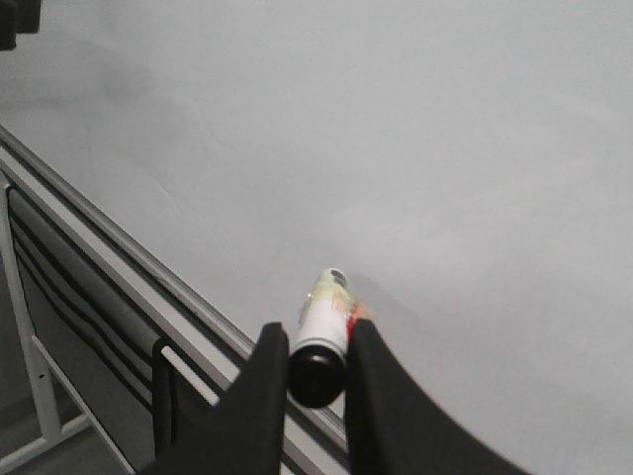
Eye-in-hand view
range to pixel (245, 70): 286 millimetres
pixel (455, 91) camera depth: 206 millimetres
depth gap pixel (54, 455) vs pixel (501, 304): 878 millimetres
